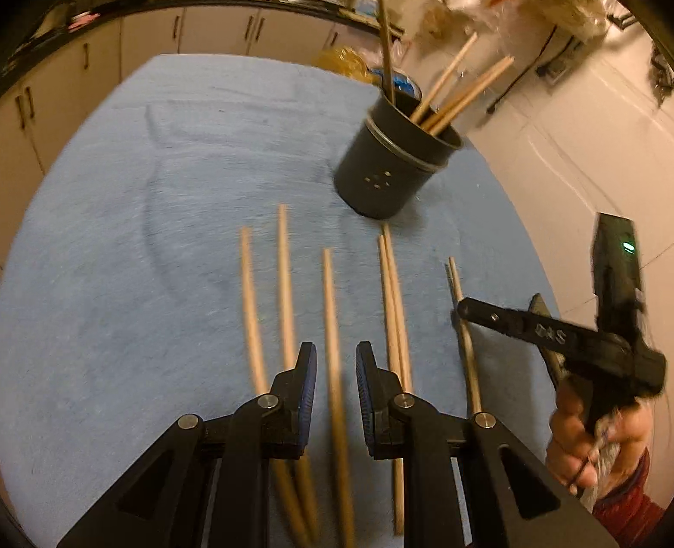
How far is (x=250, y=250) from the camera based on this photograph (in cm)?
17.8

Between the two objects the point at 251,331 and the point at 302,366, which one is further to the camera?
the point at 251,331

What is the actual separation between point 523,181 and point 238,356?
70.2 centimetres

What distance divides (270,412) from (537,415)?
314 millimetres

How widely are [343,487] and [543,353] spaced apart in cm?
29.7

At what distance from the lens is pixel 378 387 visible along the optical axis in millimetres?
84

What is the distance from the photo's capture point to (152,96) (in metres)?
0.218

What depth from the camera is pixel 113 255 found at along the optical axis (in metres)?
0.133

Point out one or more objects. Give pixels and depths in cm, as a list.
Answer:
- black holder (391, 166): 19.0 cm
- blue cloth (166, 209): 16.5 cm

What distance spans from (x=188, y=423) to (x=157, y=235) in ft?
0.469

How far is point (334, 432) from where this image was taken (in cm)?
14.0

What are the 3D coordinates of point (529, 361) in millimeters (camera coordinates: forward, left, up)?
(242, -230, -102)

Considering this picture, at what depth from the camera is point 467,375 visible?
19.8 cm

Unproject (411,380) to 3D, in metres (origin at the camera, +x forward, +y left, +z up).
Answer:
(0.174, -0.054, -0.076)

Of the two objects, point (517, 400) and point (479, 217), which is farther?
point (479, 217)

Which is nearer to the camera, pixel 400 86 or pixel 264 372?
pixel 264 372

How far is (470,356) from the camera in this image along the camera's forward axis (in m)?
0.205

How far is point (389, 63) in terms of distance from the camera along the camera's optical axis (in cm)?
14.4
